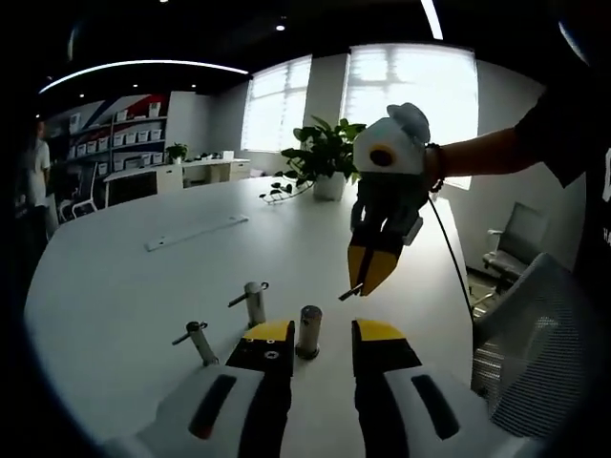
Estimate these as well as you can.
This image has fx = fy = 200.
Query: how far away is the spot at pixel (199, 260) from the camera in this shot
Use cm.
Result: 32.6 cm.
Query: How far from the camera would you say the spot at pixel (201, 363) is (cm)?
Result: 15.2 cm.
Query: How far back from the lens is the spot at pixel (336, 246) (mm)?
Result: 451 mm.
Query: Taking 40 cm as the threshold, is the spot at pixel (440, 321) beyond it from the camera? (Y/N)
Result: N.
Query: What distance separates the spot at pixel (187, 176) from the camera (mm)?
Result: 3531 mm.
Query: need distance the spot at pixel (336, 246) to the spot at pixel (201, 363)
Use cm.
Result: 35.6 cm.
